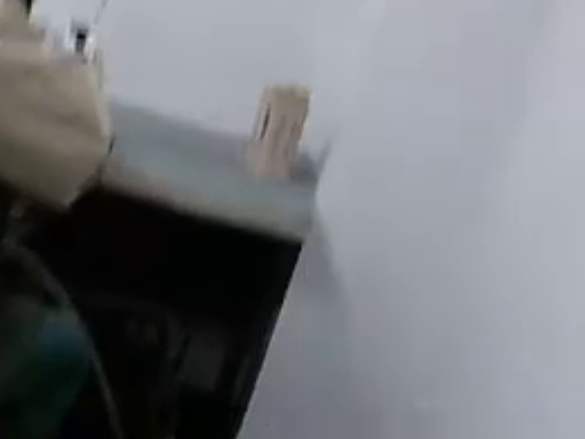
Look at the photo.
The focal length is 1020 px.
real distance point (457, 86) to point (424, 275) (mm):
275
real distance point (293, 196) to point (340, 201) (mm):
215
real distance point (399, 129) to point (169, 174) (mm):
384
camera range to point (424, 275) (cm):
150.1
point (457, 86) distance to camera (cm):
147.3
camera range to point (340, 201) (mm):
1656
